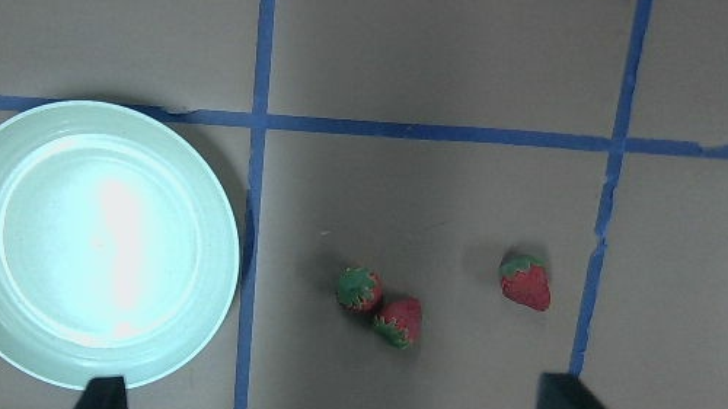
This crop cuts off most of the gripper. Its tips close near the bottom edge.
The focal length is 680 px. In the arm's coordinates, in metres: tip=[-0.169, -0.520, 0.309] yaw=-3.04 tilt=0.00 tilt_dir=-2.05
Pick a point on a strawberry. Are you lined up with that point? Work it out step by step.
Strawberry: at (523, 277)
Going straight down, the gripper lands at: (307, 195)
Offset right in the image: about 0.138 m
Offset up in the image: about -0.052 m
Image right, in the arm's axes = (cos(yaw), sin(yaw)) = (cos(-3.04), sin(-3.04)) = (-0.995, -0.101)
Image up, in the arm's axes = (-sin(yaw), cos(yaw)) = (0.101, -0.995)
Move = offset right * image right + offset up * image up = 0.138 * (-0.995, -0.101) + (-0.052) * (0.101, -0.995) = (-0.143, 0.038) m
Goal = tip + move = (-0.169, -0.520) + (-0.143, 0.038) = (-0.312, -0.482) m
Distance to move = sqrt((-0.143)^2 + 0.038^2) = 0.148 m
Lined up (within 0.02 m)? 0.148 >= 0.02, so no
